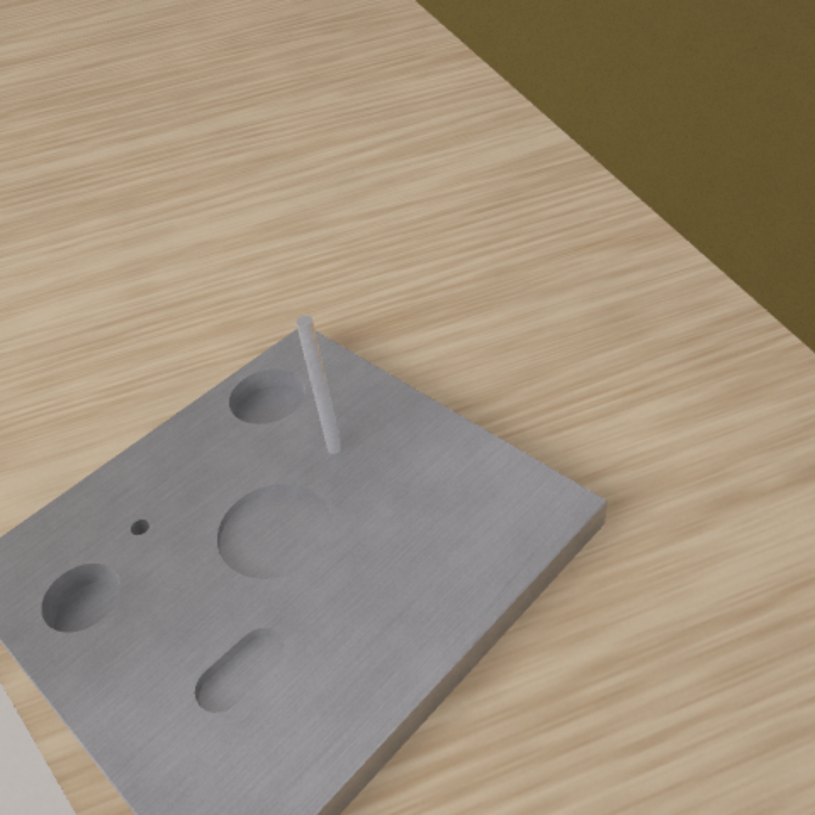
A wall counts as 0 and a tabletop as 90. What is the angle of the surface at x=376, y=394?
About 90 degrees.
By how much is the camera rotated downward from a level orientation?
About 45 degrees.
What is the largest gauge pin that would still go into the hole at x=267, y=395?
About 30 millimeters.
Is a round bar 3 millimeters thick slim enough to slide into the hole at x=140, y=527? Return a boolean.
True
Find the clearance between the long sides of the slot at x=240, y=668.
About 15 millimeters.
